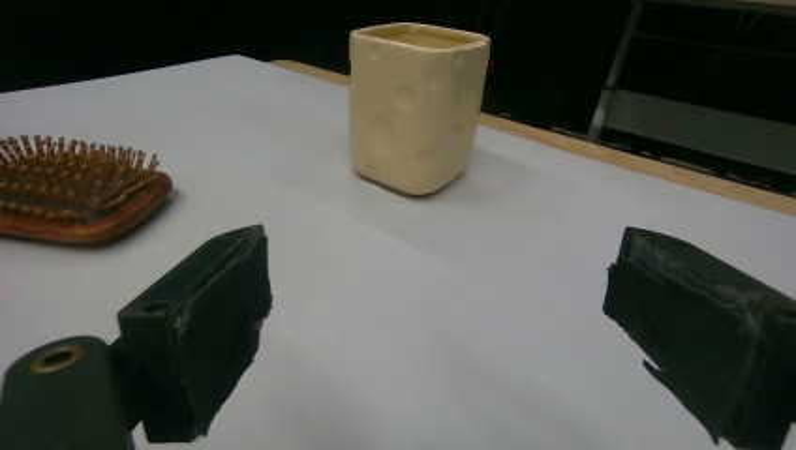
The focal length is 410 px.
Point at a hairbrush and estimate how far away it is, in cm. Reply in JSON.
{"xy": [79, 192], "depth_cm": 24.7}
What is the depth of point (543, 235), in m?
0.29
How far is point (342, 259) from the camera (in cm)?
25.2
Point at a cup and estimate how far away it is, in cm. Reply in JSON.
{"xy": [419, 105], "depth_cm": 27.0}
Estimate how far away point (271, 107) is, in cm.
46.3
